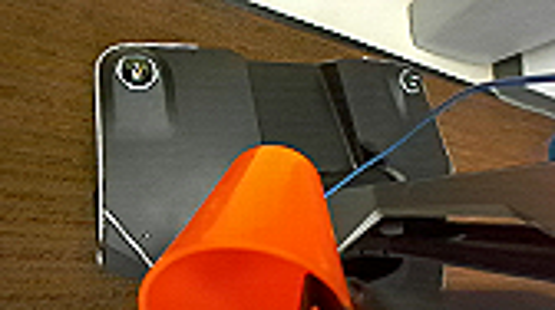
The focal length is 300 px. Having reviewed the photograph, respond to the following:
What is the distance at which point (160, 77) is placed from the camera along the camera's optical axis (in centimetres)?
44.7

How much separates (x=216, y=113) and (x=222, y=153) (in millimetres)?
65

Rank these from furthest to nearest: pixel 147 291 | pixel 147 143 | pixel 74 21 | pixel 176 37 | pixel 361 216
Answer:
pixel 176 37, pixel 74 21, pixel 147 143, pixel 361 216, pixel 147 291

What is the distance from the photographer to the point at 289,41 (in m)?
0.79

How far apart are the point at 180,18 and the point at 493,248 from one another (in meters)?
0.77

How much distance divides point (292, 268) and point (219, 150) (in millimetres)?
319

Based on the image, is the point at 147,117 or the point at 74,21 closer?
the point at 147,117

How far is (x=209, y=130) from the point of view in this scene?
453mm

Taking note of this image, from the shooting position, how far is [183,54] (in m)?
0.47

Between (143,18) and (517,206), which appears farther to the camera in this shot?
(143,18)

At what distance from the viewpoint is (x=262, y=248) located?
0.08 metres

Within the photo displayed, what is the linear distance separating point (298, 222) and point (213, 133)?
0.37 meters

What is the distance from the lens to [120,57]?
0.43 meters

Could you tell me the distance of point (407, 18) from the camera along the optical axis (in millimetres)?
1063

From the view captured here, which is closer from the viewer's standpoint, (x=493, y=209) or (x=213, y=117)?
(x=493, y=209)

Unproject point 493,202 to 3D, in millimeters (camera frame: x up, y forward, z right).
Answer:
(-32, 199, 144)

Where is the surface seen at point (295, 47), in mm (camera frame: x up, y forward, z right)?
(289, 804, 49)

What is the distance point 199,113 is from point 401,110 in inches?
16.36

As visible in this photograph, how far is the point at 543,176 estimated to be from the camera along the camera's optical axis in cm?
17.6

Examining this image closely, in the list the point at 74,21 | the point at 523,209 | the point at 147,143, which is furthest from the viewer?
the point at 74,21

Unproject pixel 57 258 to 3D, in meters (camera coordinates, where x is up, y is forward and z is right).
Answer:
(-0.181, 0.519, -0.381)

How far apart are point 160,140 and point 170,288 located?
0.34m

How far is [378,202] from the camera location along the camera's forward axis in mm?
300
